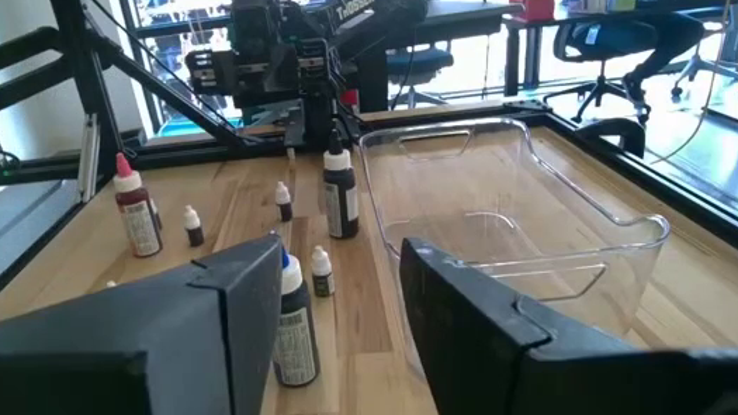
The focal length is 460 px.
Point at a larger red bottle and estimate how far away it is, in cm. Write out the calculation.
Location: (134, 201)
Opposite edges: (118, 154), (151, 255)
Span in pixels = √((151 - 118)² + (255 - 154)²) = 106 px
True span ≈ 11.9 cm
Depth = focal length × true span / span in pixels = 460 × 11.9 / 106 = 51.6 cm
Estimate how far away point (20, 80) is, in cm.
72.3
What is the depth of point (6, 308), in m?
0.458
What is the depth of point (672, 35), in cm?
253.4
